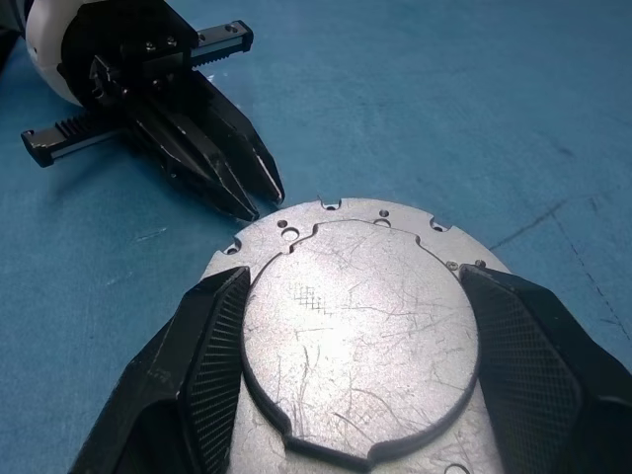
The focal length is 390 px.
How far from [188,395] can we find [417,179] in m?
0.160

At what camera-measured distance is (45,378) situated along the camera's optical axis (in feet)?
0.402

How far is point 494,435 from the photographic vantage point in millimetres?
79

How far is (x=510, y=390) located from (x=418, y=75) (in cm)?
23.2

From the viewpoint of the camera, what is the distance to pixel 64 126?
0.519 feet

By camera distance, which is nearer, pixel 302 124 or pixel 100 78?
pixel 100 78

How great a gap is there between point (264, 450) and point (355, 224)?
6.3 cm

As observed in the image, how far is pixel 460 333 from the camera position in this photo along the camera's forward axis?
91mm

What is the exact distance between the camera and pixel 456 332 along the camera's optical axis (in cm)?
9.1

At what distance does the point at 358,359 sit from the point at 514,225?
0.129 m

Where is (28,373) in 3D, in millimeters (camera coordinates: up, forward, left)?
(-43, 123, 90)

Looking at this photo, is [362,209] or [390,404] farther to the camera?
[362,209]

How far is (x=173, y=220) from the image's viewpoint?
0.542 ft

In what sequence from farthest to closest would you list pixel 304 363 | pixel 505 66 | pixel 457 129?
pixel 505 66 → pixel 457 129 → pixel 304 363

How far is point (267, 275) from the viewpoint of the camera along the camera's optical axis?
0.102 m

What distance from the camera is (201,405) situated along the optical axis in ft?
0.218

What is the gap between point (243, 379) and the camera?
3.44 inches

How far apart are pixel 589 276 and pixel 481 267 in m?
0.094

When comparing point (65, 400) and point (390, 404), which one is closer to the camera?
point (390, 404)

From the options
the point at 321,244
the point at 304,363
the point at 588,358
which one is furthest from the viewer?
the point at 321,244

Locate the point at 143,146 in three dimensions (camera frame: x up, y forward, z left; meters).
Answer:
(0.040, 0.164, 0.071)

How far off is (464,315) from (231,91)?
0.195 meters

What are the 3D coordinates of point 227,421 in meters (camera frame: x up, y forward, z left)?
(-0.036, 0.078, 0.017)
